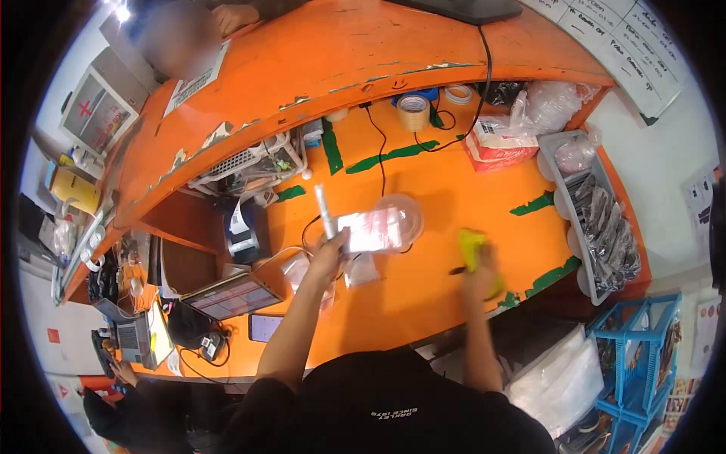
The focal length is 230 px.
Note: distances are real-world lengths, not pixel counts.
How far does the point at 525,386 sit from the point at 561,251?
0.392 metres

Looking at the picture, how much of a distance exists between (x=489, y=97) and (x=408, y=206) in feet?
1.789

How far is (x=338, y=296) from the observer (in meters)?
0.558

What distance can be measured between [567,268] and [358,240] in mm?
609

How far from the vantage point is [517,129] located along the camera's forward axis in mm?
458

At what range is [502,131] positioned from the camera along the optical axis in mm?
495

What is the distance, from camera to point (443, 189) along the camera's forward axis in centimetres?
60.6

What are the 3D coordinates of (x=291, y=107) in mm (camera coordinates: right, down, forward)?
(-98, -150, 230)

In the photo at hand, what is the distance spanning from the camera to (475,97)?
680mm

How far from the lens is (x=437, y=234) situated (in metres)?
0.568

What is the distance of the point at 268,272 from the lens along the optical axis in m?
0.573

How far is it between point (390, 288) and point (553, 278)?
461 millimetres

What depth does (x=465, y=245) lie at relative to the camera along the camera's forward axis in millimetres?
539

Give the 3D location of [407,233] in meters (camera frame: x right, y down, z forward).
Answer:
(0.079, -0.005, 0.562)

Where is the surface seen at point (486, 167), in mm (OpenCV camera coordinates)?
(312, -193, 579)

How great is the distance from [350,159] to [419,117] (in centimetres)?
25.2

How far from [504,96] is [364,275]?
748 millimetres

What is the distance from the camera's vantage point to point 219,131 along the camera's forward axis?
9.04 inches
